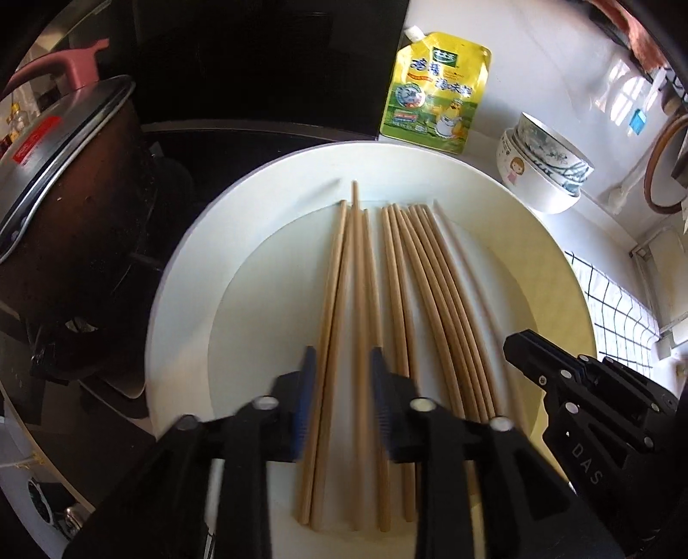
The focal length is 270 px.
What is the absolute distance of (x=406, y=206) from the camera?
0.714ft

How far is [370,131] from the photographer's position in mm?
287

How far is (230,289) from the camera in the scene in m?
0.169

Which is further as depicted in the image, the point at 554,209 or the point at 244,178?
the point at 554,209

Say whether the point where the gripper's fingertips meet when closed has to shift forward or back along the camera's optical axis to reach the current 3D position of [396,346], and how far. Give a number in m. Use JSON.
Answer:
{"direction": "forward", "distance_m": 0.035}

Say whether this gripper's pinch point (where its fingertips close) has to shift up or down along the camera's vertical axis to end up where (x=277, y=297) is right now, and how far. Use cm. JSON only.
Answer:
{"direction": "up", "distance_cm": 2.9}

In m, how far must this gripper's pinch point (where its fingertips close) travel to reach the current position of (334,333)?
0.036

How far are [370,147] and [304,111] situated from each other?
17.1cm

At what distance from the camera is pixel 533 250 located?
179mm

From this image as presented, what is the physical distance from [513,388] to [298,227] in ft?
0.689

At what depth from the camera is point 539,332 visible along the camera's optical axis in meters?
0.184

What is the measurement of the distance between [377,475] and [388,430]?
90 mm

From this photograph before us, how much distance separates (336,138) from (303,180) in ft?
0.540

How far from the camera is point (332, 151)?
0.547ft

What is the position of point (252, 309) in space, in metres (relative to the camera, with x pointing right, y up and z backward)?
(-0.060, -0.014, -0.166)

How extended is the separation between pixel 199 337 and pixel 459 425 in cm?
14.4

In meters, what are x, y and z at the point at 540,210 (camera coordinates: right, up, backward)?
(0.258, 0.102, -0.263)

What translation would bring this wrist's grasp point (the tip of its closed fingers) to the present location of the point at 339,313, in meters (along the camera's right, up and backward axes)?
(-0.003, 0.018, -0.040)

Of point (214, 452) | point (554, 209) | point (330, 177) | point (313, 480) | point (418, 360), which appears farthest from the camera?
point (554, 209)

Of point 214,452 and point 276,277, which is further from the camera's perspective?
point 276,277

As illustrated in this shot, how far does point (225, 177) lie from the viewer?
0.823ft

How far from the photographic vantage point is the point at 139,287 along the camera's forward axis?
15.5 centimetres

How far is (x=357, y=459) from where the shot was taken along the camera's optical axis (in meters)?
0.133

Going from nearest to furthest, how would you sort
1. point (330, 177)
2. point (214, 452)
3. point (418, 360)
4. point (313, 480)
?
point (214, 452) < point (313, 480) < point (418, 360) < point (330, 177)

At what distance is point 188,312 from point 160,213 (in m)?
0.091

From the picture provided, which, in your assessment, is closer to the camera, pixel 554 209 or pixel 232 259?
pixel 232 259

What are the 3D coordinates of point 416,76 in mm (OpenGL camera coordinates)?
(91, 267, -243)
